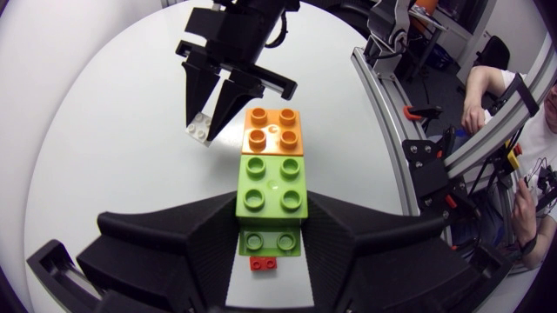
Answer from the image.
(1) What width must the gripper clear to close on the green brick at x=271, y=199? (Unit: centimetres) No need to be exact.
Solution: 3 centimetres
(2) Which is the closer of the two, the orange brick at x=271, y=126 or the green brick at x=271, y=199?
Solution: The green brick
